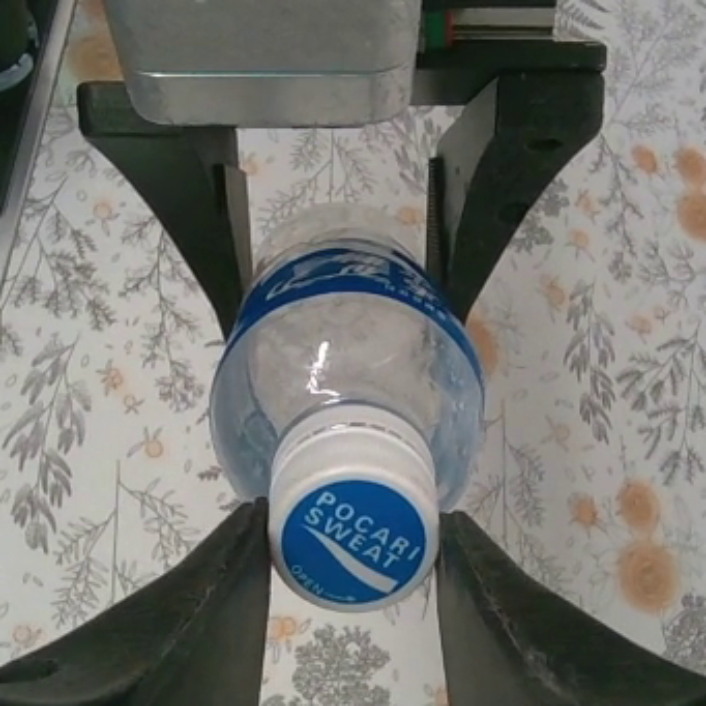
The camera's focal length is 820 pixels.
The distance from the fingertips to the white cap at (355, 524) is 0.5 inches.
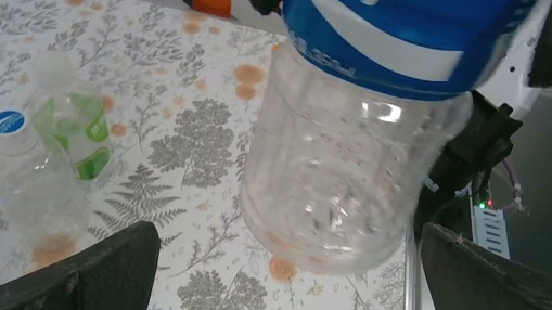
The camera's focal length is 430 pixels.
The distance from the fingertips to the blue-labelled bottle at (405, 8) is 3.4 inches.
